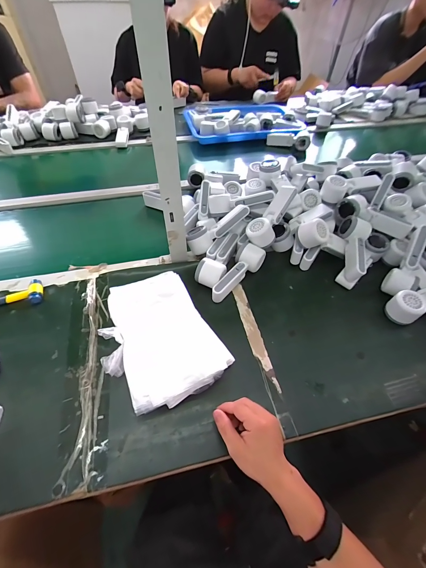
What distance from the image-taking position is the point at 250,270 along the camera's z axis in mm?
624

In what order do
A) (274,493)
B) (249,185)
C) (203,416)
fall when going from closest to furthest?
(274,493) < (203,416) < (249,185)

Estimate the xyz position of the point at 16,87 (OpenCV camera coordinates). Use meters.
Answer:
(-0.890, -0.890, 1.216)

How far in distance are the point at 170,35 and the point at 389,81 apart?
44.28 inches

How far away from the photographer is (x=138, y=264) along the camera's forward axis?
0.659 meters

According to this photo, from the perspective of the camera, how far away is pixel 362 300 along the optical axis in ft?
2.039

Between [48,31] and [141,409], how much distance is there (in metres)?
2.684

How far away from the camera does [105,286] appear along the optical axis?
592mm

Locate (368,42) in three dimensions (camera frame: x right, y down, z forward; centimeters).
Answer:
(81.7, -126.4, 140.3)

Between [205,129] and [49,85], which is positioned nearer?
[205,129]

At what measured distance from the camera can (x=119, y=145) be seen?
3.418ft

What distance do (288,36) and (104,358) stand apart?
1823mm

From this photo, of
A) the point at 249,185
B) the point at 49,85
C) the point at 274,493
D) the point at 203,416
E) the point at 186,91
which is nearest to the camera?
the point at 274,493

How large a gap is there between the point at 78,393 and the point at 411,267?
710 millimetres

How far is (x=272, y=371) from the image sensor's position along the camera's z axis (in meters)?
0.493

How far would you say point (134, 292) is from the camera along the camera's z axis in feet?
1.738

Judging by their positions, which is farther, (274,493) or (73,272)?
(73,272)

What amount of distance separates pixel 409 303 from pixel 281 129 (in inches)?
35.54

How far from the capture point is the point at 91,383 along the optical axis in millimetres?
471

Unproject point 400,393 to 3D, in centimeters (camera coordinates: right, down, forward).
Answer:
(33.2, 19.4, 47.6)

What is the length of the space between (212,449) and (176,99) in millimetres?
1441

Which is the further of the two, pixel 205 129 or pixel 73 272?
pixel 205 129

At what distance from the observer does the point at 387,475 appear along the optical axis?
0.971m
